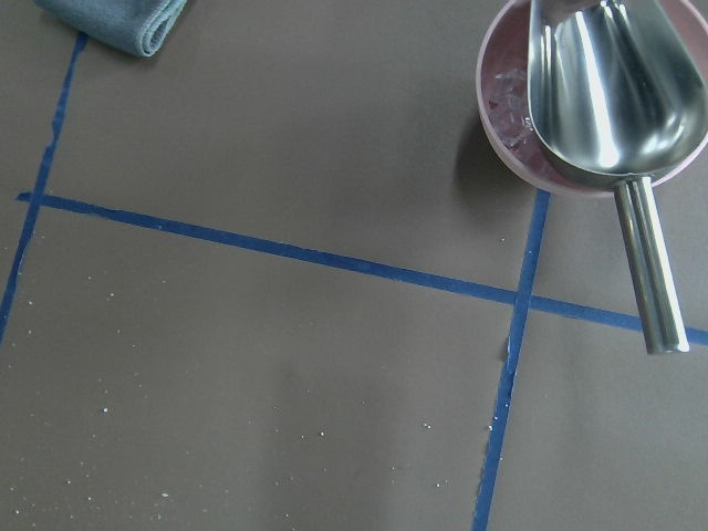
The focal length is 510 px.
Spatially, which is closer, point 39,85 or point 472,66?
point 472,66

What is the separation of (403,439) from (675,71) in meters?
0.294

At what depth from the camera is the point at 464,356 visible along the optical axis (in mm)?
376

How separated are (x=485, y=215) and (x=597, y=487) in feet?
0.681

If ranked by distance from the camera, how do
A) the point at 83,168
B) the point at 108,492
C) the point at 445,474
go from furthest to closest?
the point at 83,168
the point at 108,492
the point at 445,474

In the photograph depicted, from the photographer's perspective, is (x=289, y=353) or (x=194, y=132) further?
(x=194, y=132)

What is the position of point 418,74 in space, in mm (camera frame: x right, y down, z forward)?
(50, -149, 403)

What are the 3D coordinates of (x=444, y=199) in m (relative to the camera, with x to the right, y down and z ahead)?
(0.068, -0.049, 0.390)

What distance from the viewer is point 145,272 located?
1.346ft

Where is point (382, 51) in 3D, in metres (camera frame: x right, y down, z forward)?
(0.021, -0.170, 0.409)

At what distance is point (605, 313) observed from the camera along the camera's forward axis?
368 mm

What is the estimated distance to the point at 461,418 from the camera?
1.217ft

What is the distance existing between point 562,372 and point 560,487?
0.262 feet

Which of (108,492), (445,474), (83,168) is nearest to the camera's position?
(445,474)

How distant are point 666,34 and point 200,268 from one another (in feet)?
1.154

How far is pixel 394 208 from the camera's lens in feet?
1.291

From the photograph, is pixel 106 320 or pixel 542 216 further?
pixel 106 320

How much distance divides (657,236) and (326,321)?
0.225m

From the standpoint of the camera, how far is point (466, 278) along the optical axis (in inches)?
15.02

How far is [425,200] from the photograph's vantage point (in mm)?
391

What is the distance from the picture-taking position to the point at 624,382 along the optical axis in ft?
1.187

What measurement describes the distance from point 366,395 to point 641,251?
0.208 meters

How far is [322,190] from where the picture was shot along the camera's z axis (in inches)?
15.80
